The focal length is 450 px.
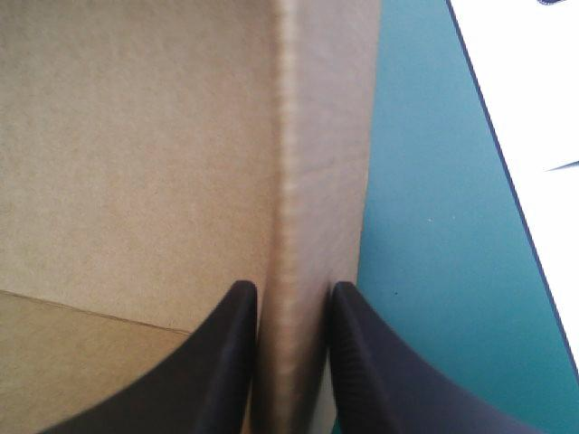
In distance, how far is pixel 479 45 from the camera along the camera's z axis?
0.25 meters

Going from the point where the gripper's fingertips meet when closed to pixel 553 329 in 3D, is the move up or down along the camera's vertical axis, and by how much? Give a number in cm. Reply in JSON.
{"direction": "down", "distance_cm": 4.1}

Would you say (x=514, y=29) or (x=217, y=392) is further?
(x=514, y=29)

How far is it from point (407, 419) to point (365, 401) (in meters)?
0.01

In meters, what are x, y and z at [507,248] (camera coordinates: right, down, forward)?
(0.120, 0.029, 0.247)

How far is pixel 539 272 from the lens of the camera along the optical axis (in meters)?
0.25

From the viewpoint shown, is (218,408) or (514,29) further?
(514,29)

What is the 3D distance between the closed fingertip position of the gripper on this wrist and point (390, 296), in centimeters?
14.3

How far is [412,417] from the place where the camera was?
6.4 cm

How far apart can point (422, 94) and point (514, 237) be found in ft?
0.31

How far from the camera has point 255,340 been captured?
0.366 feet

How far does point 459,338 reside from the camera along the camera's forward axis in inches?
9.82

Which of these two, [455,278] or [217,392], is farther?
[455,278]

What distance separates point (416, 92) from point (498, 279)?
113mm

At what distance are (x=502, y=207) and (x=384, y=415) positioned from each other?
8.33 inches

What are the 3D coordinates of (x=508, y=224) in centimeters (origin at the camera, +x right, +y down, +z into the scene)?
(12.1, 1.6, 24.7)

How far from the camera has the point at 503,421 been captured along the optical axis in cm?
6.3

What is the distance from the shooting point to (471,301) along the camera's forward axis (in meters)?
0.25

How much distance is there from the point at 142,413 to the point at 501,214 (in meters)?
0.23

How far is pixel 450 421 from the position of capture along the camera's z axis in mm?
62

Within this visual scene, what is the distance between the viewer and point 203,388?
0.07 m

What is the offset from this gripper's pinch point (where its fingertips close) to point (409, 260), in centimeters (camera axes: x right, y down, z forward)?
(6.6, 0.4, 12.9)

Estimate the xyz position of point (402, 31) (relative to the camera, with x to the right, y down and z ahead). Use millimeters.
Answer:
(63, -92, 250)

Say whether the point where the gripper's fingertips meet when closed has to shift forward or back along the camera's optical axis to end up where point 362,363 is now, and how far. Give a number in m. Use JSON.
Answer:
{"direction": "back", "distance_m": 0.041}

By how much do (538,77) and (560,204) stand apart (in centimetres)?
7.0
